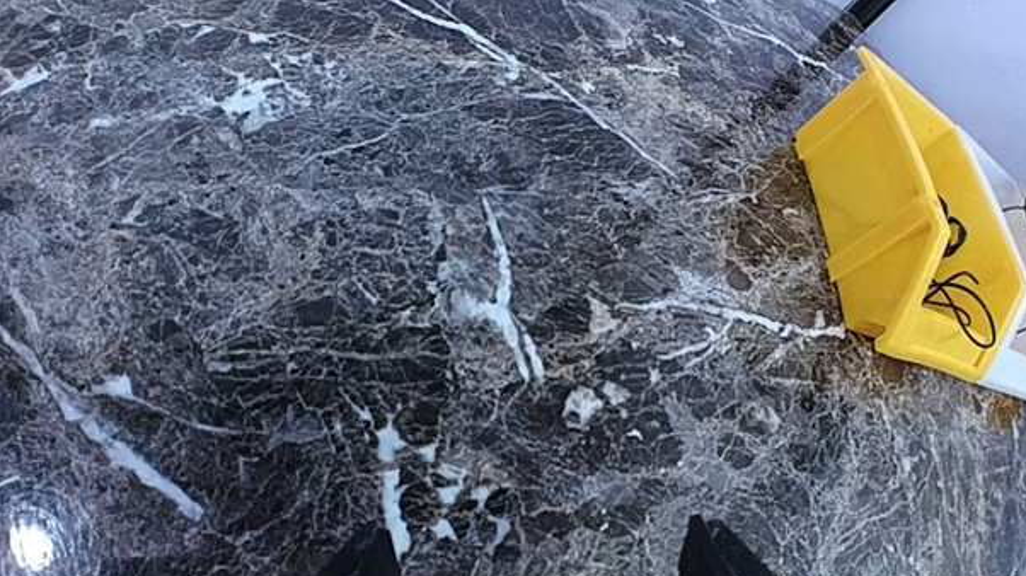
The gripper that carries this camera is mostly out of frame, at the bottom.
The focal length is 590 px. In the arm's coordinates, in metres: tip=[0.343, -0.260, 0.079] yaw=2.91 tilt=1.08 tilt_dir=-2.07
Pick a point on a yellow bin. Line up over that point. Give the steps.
Yellow bin: at (880, 154)
Spot straight below the gripper: (431, 569)
Error right in the picture ≈ 0.217 m
Error up in the picture ≈ 0.191 m
Picture right, in the arm's axes = (cos(yaw), sin(yaw)) = (cos(2.91), sin(2.91)) = (-0.973, 0.230)
Picture up, in the arm's axes = (-sin(yaw), cos(yaw)) = (-0.230, -0.973)
Move = error right · picture right + error up · picture up = 0.217 · (-0.973, 0.230) + 0.191 · (-0.230, -0.973) = (-0.255, -0.136) m
Target = tip + move = (0.343, -0.260) + (-0.255, -0.136) = (0.088, -0.396) m
Length of the move = √((-0.255)² + (-0.136)²) = 0.289 m
Lined up to begin with (within 0.02 m)? 0.289 ≥ 0.02, so no
